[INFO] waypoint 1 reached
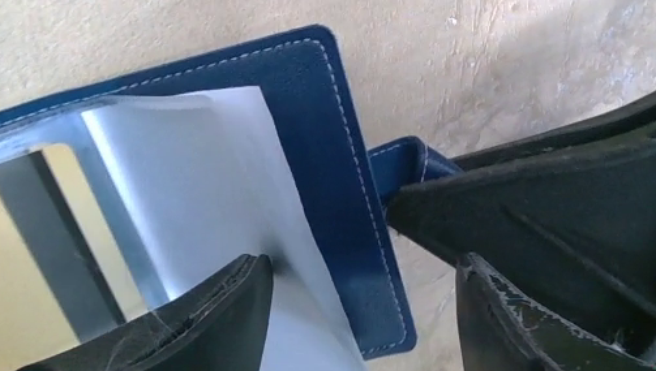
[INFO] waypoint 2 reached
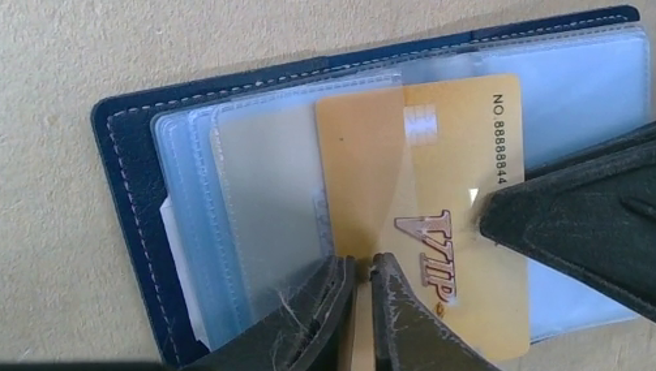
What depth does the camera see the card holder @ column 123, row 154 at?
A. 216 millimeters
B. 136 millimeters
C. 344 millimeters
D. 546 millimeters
B
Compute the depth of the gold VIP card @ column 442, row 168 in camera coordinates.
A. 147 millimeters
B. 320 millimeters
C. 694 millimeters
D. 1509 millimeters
A
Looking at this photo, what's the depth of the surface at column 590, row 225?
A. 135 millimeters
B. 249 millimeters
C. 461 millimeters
A
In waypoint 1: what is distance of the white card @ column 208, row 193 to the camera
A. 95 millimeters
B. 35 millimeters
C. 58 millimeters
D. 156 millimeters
D
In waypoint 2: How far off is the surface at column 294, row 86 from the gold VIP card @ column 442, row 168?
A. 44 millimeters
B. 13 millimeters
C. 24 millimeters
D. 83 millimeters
A
